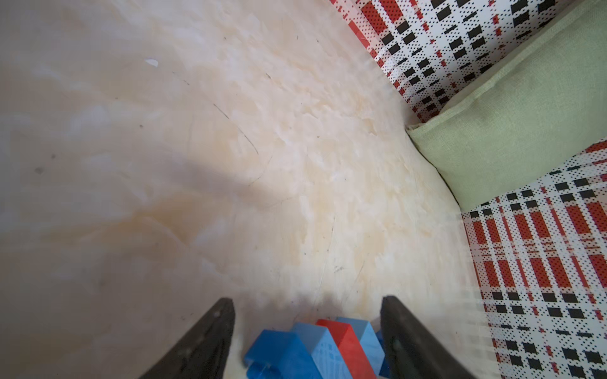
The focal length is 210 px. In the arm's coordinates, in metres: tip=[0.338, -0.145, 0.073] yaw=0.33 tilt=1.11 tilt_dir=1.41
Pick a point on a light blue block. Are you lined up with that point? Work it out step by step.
Light blue block: pixel (315, 336)
Going straight down, the gripper lands at: (239, 304)
Error right in the picture ≈ 0.041 m
Error up in the picture ≈ -0.017 m
Picture right, in the arm's axes = (cos(yaw), sin(yaw)) = (cos(0.33), sin(0.33)) = (0.946, 0.324)
Picture up, in the arm's axes = (-sin(yaw), cos(yaw)) = (-0.324, 0.946)
Move = error right × picture right + error up × picture up = 0.041 × (0.946, 0.324) + (-0.017) × (-0.324, 0.946) = (0.044, -0.003) m
New position = tip + move = (0.338, -0.145) + (0.044, -0.003) = (0.382, -0.148) m
Distance to move = √(0.044² + (-0.003)²) = 0.044 m
Lined up (within 0.02 m)? 0.044 ≥ 0.02, so no
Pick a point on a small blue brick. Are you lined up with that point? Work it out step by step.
Small blue brick: pixel (277, 358)
Going straight down, the gripper lands at: (239, 304)
Error right in the picture ≈ 0.011 m
Error up in the picture ≈ -0.024 m
Picture right, in the arm's axes = (cos(yaw), sin(yaw)) = (cos(0.33), sin(0.33)) = (0.946, 0.324)
Picture up, in the arm's axes = (-sin(yaw), cos(yaw)) = (-0.324, 0.946)
Move = error right × picture right + error up × picture up = 0.011 × (0.946, 0.324) + (-0.024) × (-0.324, 0.946) = (0.018, -0.019) m
New position = tip + move = (0.338, -0.145) + (0.018, -0.019) = (0.356, -0.164) m
Distance to move = √(0.018² + (-0.019)²) = 0.026 m
Lined up (within 0.02 m)? 0.026 ≥ 0.02, so no
